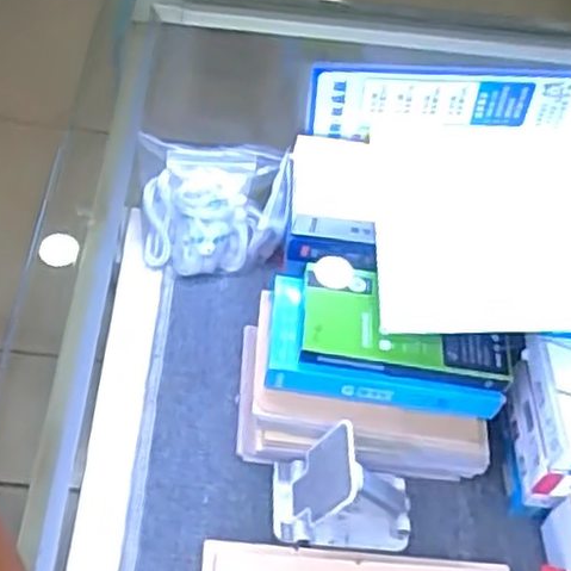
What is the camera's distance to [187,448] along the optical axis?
0.718 metres

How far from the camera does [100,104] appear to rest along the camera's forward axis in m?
1.783

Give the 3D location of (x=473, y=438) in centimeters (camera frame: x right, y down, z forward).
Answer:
(15.2, 12.3, 70.9)

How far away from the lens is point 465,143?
0.797 m

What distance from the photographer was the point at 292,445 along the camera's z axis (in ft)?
2.298

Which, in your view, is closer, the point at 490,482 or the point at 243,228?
the point at 490,482

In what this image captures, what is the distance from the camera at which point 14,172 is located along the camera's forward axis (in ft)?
6.528

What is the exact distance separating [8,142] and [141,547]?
4.952 feet

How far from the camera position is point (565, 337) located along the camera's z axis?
684mm

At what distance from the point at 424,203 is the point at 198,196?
23.8 cm

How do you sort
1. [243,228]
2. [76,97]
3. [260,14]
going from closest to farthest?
[260,14] → [243,228] → [76,97]

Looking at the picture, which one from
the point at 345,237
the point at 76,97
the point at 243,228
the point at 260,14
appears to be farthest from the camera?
the point at 76,97

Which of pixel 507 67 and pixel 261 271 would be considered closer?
pixel 507 67

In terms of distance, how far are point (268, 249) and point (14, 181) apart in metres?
1.378

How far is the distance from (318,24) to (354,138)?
6.05 inches

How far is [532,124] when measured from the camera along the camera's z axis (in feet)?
2.540

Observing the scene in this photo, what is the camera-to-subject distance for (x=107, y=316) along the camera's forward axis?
87.7 cm

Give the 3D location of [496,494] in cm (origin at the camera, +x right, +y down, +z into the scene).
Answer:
(17.9, 17.6, 74.9)

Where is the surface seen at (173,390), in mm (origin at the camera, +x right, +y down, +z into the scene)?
(-101, 93, 748)

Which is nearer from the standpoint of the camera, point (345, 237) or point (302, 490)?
point (302, 490)

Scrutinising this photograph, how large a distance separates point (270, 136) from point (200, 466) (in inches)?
12.60

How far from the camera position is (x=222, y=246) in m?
0.810

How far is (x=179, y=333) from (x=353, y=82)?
0.921 ft
